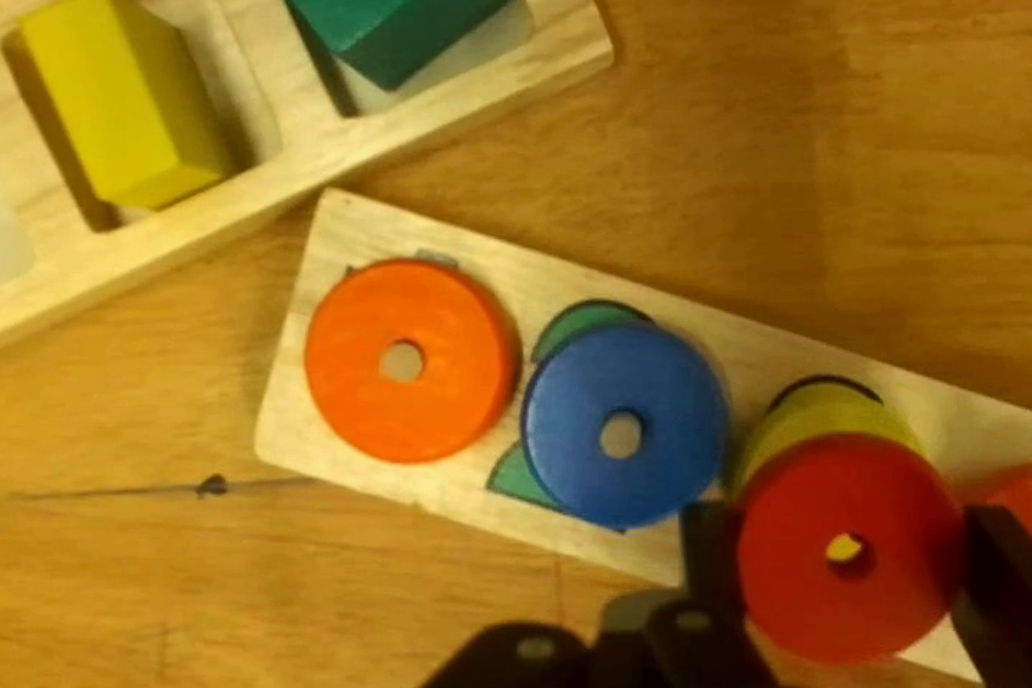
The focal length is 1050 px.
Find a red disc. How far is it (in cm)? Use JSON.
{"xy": [849, 538], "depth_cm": 16.3}
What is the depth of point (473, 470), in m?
0.202
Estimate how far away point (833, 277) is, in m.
0.209
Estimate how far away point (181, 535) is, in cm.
21.3
